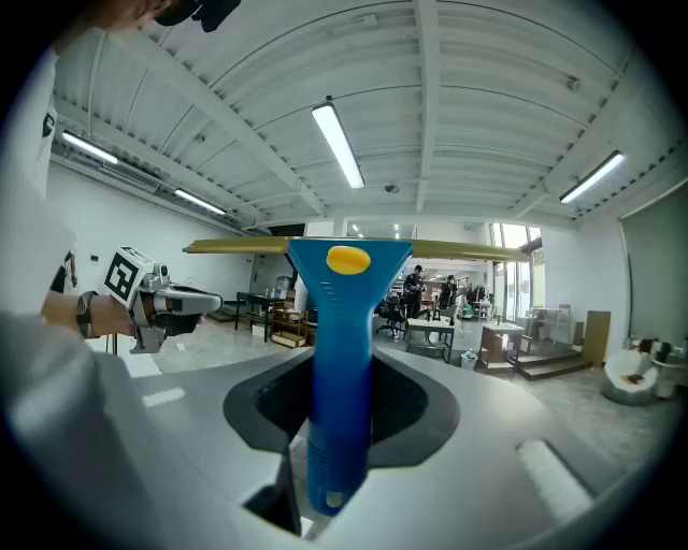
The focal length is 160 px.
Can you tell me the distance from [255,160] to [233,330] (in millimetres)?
3472

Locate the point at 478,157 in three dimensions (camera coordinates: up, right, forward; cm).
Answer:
(142.2, 169.0, 144.0)

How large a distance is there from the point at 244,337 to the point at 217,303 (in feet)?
11.655

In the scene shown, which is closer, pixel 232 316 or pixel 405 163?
pixel 405 163

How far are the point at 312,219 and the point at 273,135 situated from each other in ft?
6.732

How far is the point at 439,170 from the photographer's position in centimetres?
188.1

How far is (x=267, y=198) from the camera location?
9.100 feet

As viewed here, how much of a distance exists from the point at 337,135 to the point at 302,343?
3.262 meters

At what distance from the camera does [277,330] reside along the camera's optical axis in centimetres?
335.0

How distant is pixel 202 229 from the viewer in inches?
147.89

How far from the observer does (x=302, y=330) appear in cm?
310.2

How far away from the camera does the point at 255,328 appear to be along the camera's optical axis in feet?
10.558

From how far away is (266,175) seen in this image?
239.1 centimetres

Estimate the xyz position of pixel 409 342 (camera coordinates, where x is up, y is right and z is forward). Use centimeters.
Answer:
(-120.0, 108.8, 249.6)

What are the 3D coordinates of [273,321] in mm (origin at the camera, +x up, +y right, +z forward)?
(-1089, -1496, 3226)

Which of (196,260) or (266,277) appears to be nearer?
(196,260)

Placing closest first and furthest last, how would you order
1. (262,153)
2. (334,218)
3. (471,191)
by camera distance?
(262,153) → (471,191) → (334,218)

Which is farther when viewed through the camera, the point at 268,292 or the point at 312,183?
the point at 268,292

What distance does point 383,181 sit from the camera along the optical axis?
2351mm

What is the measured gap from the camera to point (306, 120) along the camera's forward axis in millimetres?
1391

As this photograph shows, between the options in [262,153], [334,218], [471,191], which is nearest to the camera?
[262,153]

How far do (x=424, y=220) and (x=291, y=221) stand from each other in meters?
2.982

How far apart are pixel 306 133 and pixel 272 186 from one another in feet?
4.783
